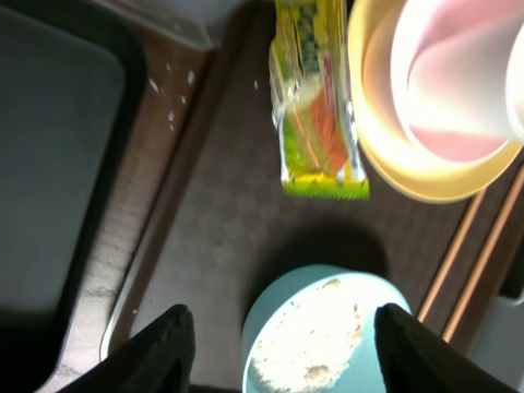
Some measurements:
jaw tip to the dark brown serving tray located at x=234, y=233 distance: 136 millimeters.
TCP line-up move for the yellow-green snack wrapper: Right by 19 millimeters, then up by 23 millimeters.
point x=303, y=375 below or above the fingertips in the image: Below.
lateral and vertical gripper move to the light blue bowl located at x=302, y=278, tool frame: Right by 14 millimeters, then down by 75 millimeters.
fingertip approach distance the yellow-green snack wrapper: 142 millimeters.
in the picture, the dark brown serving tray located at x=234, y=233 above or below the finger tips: Above.
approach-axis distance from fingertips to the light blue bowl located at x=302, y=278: 111 millimeters.
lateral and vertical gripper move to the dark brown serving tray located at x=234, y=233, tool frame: Left by 31 millimeters, then down by 49 millimeters.
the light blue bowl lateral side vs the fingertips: Right.
